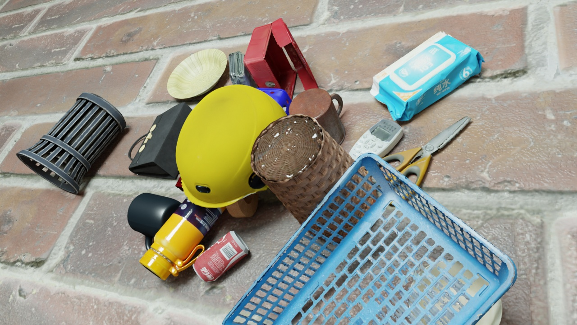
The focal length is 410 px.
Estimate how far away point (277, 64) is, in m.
0.885
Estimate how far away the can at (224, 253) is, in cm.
76.5
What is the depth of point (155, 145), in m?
1.005
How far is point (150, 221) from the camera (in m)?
0.818
